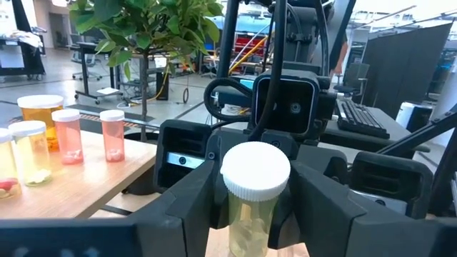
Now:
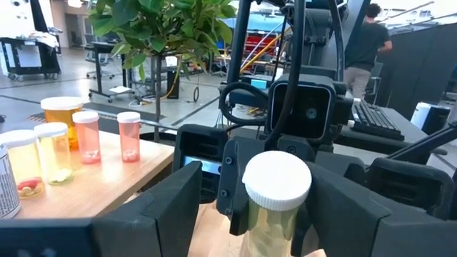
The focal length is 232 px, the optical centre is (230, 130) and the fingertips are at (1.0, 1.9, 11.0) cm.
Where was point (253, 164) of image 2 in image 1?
[231, 154]
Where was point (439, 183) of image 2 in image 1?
[419, 175]
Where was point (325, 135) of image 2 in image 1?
[310, 130]
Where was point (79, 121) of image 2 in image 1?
[59, 120]
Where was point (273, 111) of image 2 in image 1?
[258, 105]
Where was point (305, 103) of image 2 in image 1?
[289, 98]
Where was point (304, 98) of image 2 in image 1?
[288, 93]
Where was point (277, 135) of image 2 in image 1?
[261, 129]
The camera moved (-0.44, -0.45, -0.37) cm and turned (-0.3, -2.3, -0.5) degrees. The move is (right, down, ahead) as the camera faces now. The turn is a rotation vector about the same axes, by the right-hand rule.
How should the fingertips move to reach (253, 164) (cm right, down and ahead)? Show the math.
In image 1: (231, 154)
Lens distortion: small, but there's too little parallax to triangulate reliably
Depth by eye: about 9.7 cm
Right of the camera = (x - centre x) * depth / focal length = (253 - 230) * 9.7 / 232 = 1.0 cm
Down from the camera = (y - centre y) * depth / focal length = (164 - 130) * 9.7 / 232 = 1.4 cm
Offset = (right, down, depth) - fingertips = (1.0, 1.4, 9.7) - (1.0, 1.9, 11.0) = (0.0, -0.5, -1.3) cm
Would closing now pinch that exact spot? yes
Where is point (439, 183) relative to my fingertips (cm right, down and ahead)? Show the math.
In image 1: (419, 175)
Lens distortion: small
Without the rotation = (419, 175) rotated by (0.3, 2.3, 0.5) degrees = (434, 177)
Disparity in y = 177 - 183 = -6 px, too small to triangulate
Depth by eye: about 13.7 cm
Right of the camera: about 12.5 cm
Down from the camera: about 3.2 cm
Offset = (right, down, depth) - fingertips = (12.5, 3.2, 13.7) - (1.0, 1.9, 11.0) = (11.5, 1.3, 2.7) cm
Would closing now pinch that exact spot? no
